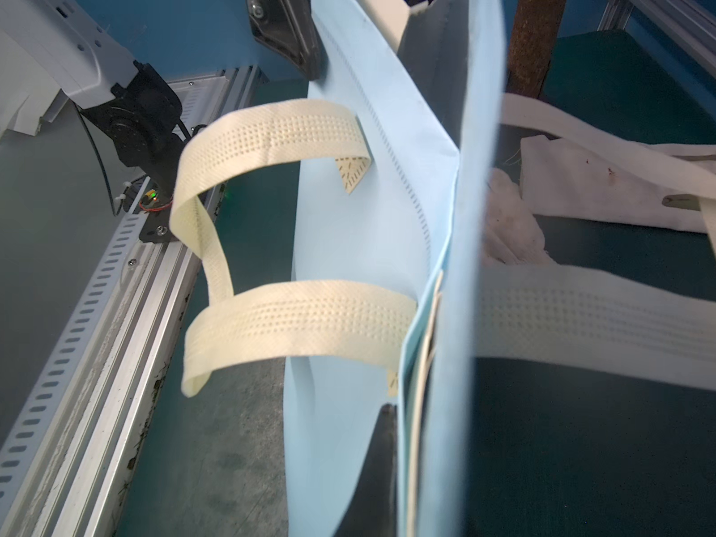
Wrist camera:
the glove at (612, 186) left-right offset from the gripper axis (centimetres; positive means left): -27
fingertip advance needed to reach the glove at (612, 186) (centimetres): 31
